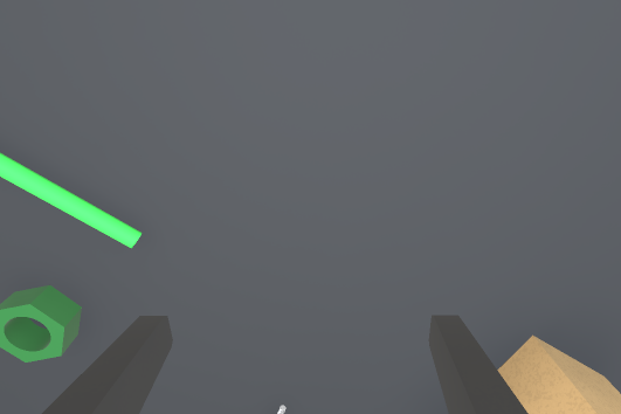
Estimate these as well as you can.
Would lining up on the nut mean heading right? Nope
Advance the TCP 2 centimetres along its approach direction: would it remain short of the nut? Yep
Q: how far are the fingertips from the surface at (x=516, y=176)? About 10.5 centimetres
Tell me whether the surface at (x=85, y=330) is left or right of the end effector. Left
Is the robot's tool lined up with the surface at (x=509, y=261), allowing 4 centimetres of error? Nope
